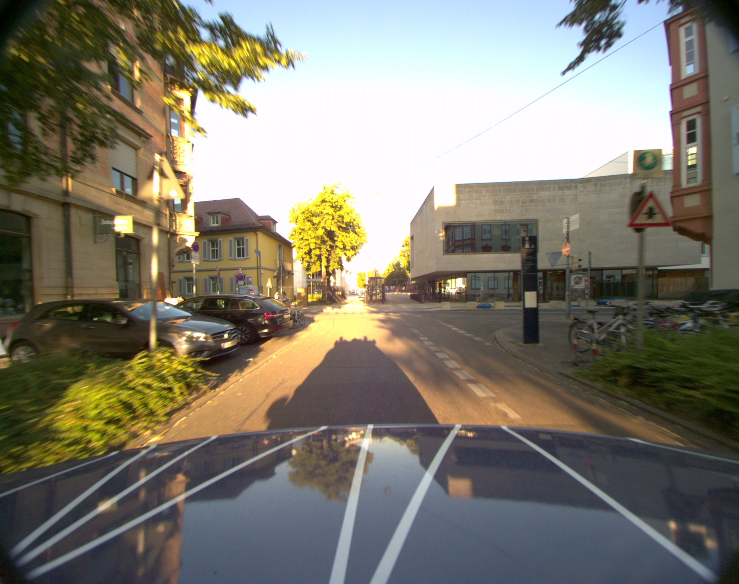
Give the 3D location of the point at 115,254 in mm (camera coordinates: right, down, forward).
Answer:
(-9772, -1547, 9935)

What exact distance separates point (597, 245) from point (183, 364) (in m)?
28.4

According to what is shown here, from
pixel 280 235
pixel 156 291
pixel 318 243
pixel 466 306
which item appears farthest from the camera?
pixel 280 235

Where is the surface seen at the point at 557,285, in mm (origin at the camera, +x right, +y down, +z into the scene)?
(29090, -1490, 40417)

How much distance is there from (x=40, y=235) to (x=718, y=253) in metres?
20.2

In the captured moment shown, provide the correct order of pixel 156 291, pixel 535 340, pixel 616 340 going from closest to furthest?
pixel 616 340, pixel 535 340, pixel 156 291

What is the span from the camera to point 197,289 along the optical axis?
2696 centimetres

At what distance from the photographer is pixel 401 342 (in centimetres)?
824

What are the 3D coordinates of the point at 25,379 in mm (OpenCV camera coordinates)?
(-4886, 1193, 3668)

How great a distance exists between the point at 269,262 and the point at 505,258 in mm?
23000

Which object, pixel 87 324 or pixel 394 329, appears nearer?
pixel 87 324

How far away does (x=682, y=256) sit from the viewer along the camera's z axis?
20569 millimetres

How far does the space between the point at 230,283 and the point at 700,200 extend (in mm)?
30565

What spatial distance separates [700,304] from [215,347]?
11.0 m

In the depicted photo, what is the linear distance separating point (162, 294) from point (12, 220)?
4.64m

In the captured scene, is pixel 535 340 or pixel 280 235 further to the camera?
pixel 280 235

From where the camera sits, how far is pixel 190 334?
518 cm

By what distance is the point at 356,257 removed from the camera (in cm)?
3293

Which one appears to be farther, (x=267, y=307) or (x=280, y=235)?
(x=280, y=235)

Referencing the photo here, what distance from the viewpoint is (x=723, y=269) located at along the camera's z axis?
769cm

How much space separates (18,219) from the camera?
734cm

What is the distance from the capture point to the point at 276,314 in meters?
7.74

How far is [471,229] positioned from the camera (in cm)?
3403
